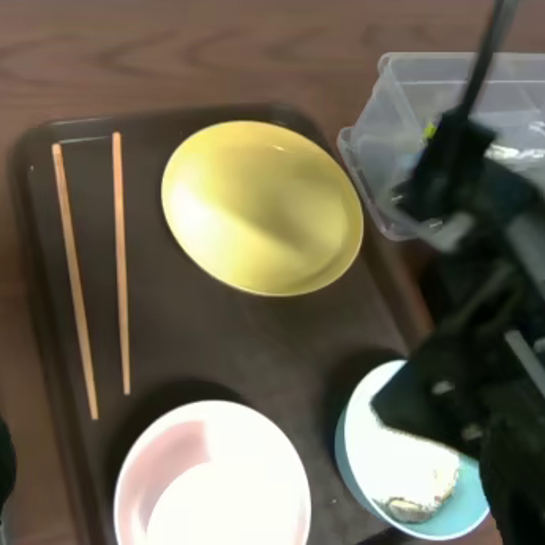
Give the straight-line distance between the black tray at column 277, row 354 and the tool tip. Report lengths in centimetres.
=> 31.9 cm.
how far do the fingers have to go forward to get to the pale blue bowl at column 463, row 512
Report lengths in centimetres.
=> 17.3 cm.
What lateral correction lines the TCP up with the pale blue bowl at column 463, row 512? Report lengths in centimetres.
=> Right 15.5 cm.
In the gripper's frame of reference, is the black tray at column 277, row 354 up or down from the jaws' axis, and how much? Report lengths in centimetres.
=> Down 17.6 cm.
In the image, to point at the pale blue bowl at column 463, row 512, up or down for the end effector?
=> Down.
